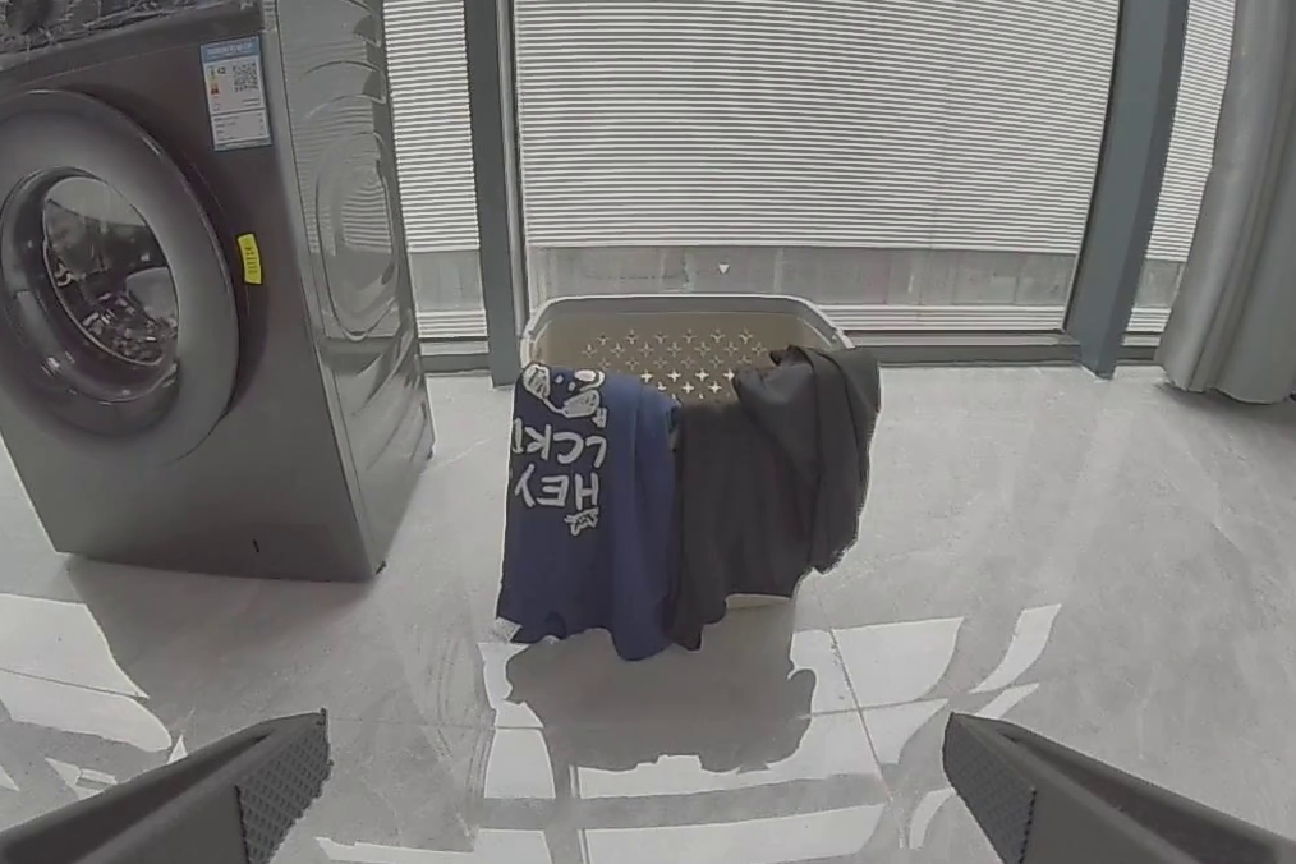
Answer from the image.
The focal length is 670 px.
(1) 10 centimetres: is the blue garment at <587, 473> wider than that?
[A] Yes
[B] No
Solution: [A]
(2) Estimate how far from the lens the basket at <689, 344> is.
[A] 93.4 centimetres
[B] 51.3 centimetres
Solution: [A]
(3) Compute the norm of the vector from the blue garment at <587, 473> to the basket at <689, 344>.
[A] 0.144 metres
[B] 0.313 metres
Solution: [B]
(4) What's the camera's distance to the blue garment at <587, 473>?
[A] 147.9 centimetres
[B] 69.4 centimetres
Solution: [B]
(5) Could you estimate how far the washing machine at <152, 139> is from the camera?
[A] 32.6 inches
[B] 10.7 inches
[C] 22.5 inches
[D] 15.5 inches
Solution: [C]
